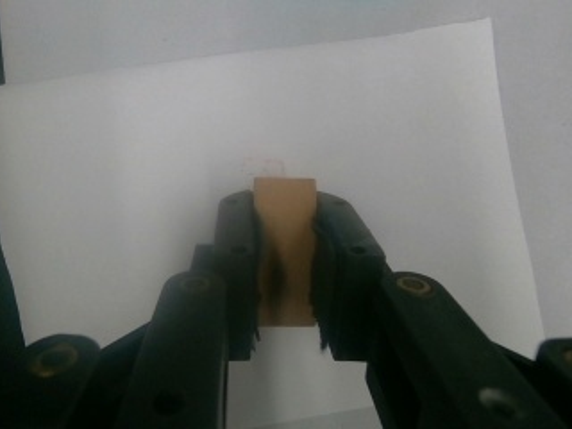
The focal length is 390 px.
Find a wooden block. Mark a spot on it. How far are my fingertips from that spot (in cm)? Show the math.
Where the fingertips would meet: at (280, 236), depth: about 11.2 cm
Wooden block: at (283, 195), depth: about 9.3 cm
Forward = object depth - fingertip depth = 9.3 - 11.2 = -1.9 cm
Right of the fingertips: about -0.1 cm
Down from the fingertips: about -1.1 cm
Distance = sqrt(forward^2 + right^2 + down^2) = sqrt((-1.9)^2 + (-0.1)^2 + (-1.1)^2) = 2.2 cm
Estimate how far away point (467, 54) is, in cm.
12.1
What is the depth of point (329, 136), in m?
0.118
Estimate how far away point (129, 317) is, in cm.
11.3
